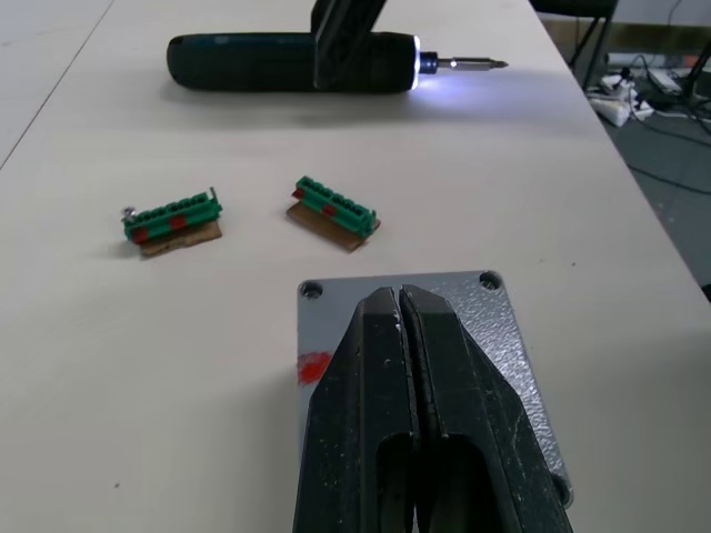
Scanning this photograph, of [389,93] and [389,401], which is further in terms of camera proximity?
[389,93]

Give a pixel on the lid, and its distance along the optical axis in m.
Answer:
[496,330], 0.133 m

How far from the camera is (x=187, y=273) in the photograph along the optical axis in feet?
0.672

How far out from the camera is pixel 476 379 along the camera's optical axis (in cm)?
6.2

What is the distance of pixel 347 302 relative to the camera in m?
0.137

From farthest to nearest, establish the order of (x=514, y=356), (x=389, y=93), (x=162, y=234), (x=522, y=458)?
(x=389, y=93)
(x=162, y=234)
(x=514, y=356)
(x=522, y=458)

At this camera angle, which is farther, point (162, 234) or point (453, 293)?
point (162, 234)

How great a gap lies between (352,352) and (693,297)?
0.658ft

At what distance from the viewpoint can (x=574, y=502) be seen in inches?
5.46

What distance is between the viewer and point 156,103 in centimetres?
28.6

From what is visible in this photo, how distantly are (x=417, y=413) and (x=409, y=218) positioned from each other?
6.82 inches

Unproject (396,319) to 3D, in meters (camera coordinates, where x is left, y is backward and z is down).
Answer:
(-0.007, -0.074, 0.009)

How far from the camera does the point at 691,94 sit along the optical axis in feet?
4.136

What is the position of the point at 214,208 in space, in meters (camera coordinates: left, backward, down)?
(0.070, -0.216, -0.029)

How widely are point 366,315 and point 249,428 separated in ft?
0.329

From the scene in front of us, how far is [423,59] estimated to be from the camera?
28.4cm

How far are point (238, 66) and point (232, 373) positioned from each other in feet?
0.658

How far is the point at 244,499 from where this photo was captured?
14.1 centimetres
